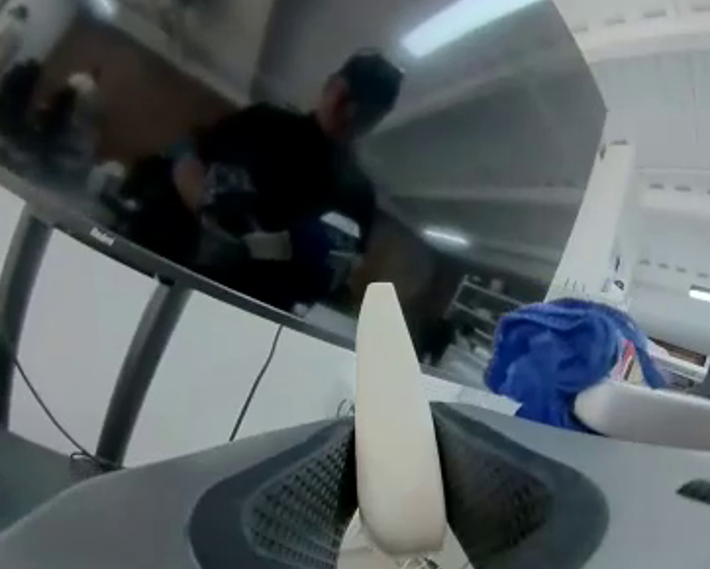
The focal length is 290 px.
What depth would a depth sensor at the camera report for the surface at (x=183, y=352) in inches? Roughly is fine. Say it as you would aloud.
Twenty-nine inches.
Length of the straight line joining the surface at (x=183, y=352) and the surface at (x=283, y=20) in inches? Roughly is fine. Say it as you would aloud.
Thirty-one inches.
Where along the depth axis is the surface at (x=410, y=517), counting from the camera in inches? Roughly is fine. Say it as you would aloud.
Three inches.
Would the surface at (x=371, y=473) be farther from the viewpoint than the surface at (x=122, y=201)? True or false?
False.
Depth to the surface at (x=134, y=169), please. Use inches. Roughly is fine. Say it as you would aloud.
Eight inches.
